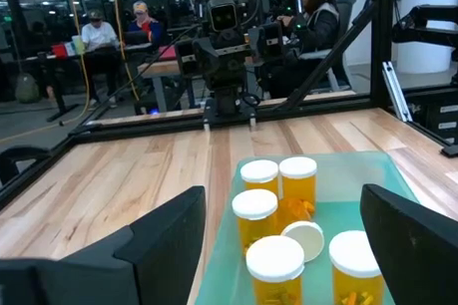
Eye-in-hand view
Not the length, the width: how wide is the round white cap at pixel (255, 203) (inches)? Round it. Around 2 in.
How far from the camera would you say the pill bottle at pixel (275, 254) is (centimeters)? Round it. Around 25 cm.
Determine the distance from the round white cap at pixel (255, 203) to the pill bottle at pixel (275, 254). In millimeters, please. Around 81 mm.
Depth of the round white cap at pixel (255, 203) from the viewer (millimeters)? Around 326 mm.
